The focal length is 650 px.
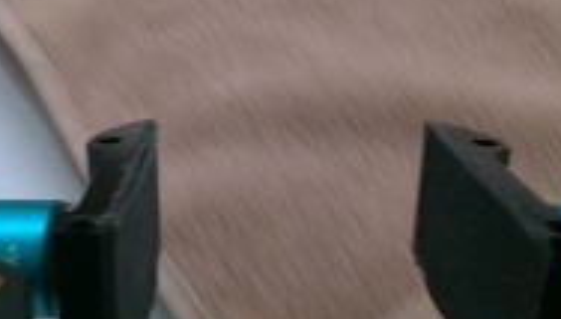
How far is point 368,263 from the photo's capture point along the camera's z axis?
6.91 inches

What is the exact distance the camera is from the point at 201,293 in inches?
6.50

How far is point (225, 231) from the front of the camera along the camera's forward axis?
0.578 ft

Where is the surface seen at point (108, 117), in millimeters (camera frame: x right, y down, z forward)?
(-51, -12, 188)

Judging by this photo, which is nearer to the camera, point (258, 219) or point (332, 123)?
point (258, 219)

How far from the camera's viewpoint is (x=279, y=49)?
8.47 inches

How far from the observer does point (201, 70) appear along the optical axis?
207 millimetres

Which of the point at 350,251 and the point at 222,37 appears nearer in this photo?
the point at 350,251

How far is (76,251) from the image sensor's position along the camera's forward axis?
0.072 m

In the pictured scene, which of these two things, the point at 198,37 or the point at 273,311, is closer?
the point at 273,311

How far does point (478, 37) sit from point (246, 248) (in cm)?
11.5

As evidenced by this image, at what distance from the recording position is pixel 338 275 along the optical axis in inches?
6.79

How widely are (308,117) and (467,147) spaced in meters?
0.104

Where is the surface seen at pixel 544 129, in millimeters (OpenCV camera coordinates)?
(82, -9, 209)

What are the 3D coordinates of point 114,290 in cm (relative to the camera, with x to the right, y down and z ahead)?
(-1.9, 1.5, 7.4)

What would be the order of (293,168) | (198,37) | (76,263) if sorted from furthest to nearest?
1. (198,37)
2. (293,168)
3. (76,263)

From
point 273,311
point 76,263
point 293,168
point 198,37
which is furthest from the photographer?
point 198,37

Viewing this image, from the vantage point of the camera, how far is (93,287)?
7.3cm

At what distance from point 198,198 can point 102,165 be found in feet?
0.303

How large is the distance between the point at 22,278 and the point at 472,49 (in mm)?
189

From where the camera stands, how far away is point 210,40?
213 millimetres

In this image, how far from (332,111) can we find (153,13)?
6.9 cm

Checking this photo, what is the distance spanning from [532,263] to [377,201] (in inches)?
4.37
